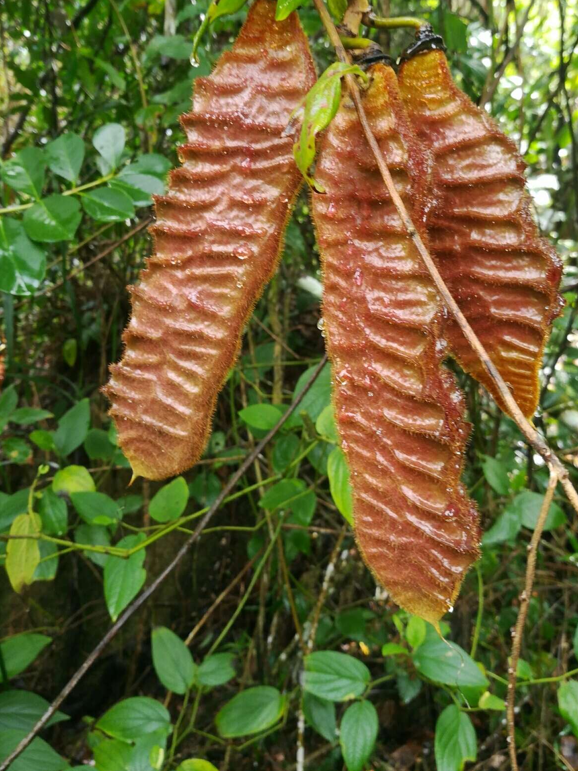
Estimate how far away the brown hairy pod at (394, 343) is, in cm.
19.3
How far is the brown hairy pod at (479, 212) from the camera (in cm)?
22.2
